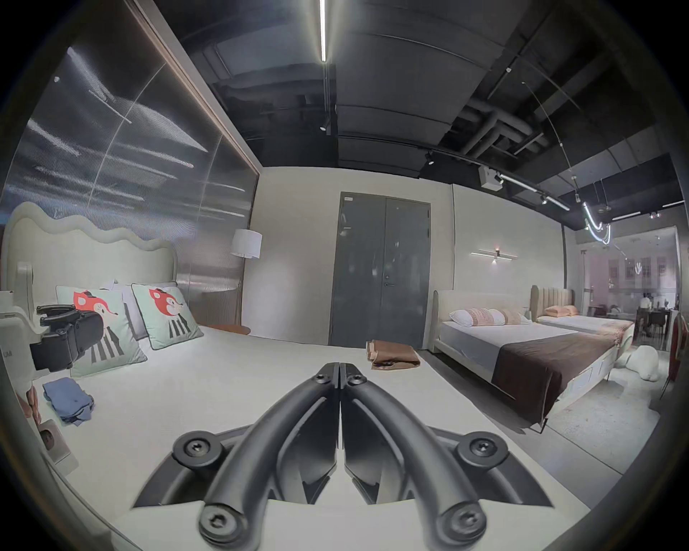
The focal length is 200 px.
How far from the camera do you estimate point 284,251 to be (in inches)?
114.70

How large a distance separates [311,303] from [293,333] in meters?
0.521

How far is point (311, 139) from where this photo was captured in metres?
2.982

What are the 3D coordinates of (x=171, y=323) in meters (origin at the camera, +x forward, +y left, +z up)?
(0.868, 0.987, -0.268)

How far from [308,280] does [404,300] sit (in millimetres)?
1453

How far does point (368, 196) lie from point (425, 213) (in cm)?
95.9

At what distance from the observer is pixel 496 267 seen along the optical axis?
296.0 centimetres

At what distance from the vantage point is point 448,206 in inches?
117.82

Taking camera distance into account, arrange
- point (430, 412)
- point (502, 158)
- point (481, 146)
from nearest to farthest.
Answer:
point (430, 412)
point (481, 146)
point (502, 158)

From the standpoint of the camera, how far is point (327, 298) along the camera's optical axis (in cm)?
290.3

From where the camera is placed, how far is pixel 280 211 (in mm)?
2945

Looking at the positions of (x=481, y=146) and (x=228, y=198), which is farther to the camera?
(x=481, y=146)

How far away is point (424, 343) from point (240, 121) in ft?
16.440

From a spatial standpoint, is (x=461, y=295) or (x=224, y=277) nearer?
(x=224, y=277)

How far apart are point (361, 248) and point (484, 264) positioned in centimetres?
214.4

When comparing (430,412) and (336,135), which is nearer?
(430,412)

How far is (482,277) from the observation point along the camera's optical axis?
2954mm

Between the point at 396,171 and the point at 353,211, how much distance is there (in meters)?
0.979

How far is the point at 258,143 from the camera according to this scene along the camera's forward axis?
9.827ft

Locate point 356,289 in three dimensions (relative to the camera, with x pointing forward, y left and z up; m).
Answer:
(2.934, -0.171, -0.188)

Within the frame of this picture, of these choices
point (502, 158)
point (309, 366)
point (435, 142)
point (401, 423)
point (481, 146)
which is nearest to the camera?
point (401, 423)

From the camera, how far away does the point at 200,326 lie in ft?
4.196

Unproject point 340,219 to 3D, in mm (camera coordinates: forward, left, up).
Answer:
(2965, 58, 859)
